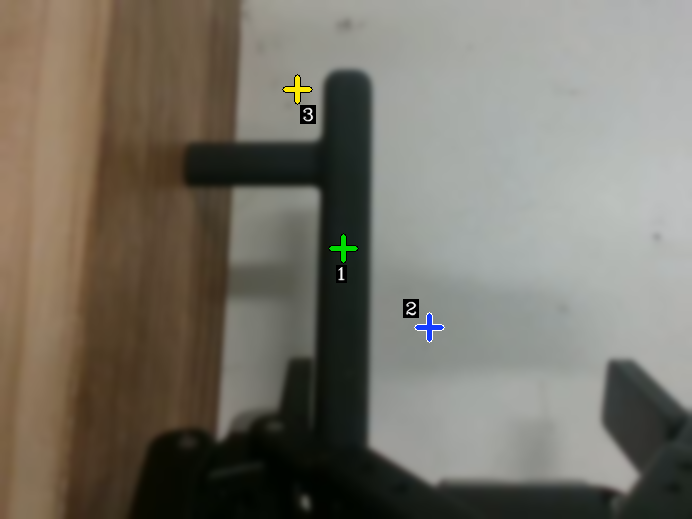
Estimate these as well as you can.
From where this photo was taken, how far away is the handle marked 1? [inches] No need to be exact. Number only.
6
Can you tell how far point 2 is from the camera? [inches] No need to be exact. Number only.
10
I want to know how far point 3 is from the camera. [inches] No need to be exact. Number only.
11
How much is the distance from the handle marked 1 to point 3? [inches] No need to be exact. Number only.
5
